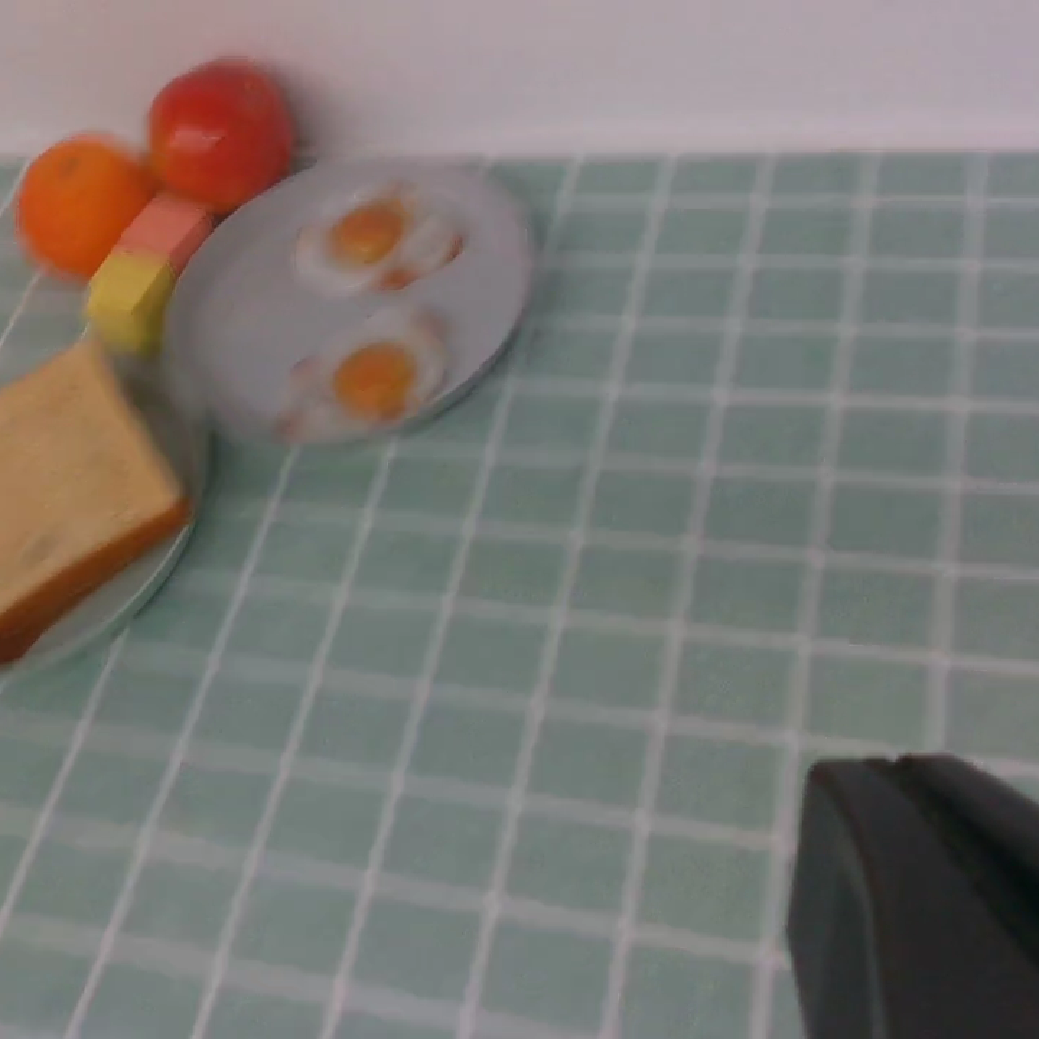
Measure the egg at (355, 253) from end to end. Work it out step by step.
True span: about 7.7 cm
Opposite edges: (304, 281), (435, 211)
Span in the image = sqrt((435 - 304)^2 + (281 - 211)^2) = 149 px
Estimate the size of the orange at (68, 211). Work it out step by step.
True span: about 7.5 cm
Opposite edges: (33, 257), (119, 145)
Span in the image = sqrt((119 - 33)^2 + (257 - 145)^2) = 141 px
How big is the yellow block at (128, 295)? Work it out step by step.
True span: about 4.7 cm
Opposite edges: (117, 344), (138, 253)
Span in the image = sqrt((138 - 117)^2 + (344 - 253)^2) = 93 px
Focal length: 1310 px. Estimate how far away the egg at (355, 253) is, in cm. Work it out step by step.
Depth = focal length * true span / span in the image = 1310 * 7.7 / 149 = 67.7 cm
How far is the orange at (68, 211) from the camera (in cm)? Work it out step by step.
Depth = focal length * true span / span in the image = 1310 * 7.5 / 141 = 69.7 cm
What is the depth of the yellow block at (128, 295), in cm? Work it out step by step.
Depth = focal length * true span / span in the image = 1310 * 4.7 / 93 = 66.2 cm
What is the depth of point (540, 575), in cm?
55.1
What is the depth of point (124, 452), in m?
0.58
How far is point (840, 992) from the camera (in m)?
0.09
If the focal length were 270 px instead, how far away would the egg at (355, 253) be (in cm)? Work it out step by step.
Depth = focal length * true span / span in the image = 270 * 7.7 / 149 = 14.0 cm
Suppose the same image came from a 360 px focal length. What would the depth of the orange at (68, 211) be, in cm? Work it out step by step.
Depth = focal length * true span / span in the image = 360 * 7.5 / 141 = 19.1 cm
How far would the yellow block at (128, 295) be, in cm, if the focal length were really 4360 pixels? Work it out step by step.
Depth = focal length * true span / span in the image = 4360 * 4.7 / 93 = 220.3 cm
